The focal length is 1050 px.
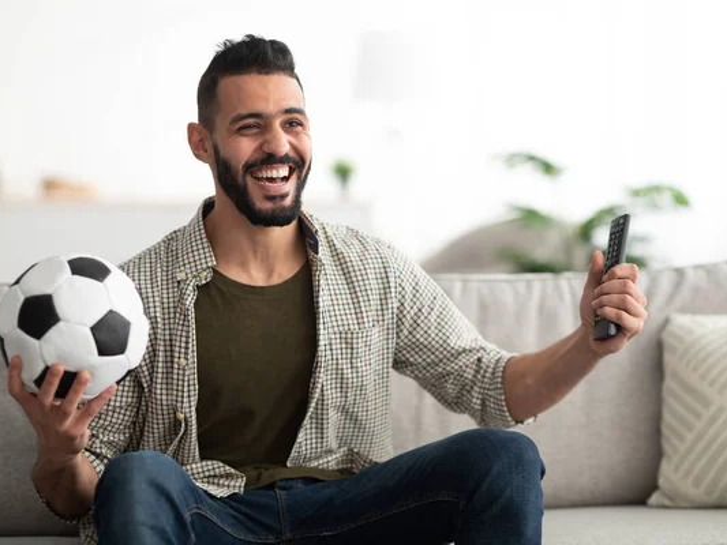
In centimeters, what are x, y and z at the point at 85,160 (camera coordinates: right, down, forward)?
(-140, -57, 530)

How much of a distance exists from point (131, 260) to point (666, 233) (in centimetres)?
354

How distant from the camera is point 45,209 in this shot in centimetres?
456

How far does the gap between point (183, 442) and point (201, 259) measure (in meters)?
0.31

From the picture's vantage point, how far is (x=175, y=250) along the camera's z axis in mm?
1828

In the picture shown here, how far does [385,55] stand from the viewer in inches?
193

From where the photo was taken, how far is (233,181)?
183cm

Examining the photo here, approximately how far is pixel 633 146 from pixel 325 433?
3.71 metres

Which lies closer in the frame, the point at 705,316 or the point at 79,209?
the point at 705,316

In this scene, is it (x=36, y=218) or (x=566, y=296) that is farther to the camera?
(x=36, y=218)

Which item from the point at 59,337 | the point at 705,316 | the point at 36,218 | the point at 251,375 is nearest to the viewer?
the point at 59,337

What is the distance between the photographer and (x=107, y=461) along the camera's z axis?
67.0 inches

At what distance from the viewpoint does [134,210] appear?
4.65 meters

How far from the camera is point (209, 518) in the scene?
1.56 m

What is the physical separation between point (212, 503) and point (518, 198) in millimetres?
3814

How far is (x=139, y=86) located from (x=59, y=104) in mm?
412

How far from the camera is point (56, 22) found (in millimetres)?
5245

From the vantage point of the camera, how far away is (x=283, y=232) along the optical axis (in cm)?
187

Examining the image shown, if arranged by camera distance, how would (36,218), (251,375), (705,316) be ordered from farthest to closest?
1. (36,218)
2. (705,316)
3. (251,375)

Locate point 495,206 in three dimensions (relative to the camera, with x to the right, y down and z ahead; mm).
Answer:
(657, -328, 5236)

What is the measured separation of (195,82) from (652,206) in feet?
8.17

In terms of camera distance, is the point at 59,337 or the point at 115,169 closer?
the point at 59,337

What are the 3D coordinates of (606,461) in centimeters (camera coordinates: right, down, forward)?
(47, 37, 205)
